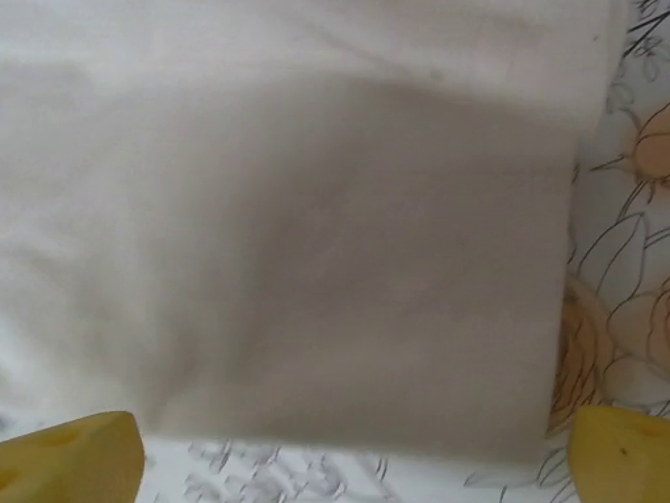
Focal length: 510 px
Is the target, the cloth located at (247, 195), left or right of where the fingers are? Return JSON.

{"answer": "left"}

From where this photo was taken, how far away is the cloth located at (247, 195) in cm? Return JSON.

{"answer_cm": 11.9}

Do the fingers need to come up or go down in the wrist cam's view to aim at the cloth located at (247, 195)? Return JSON.

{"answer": "up"}

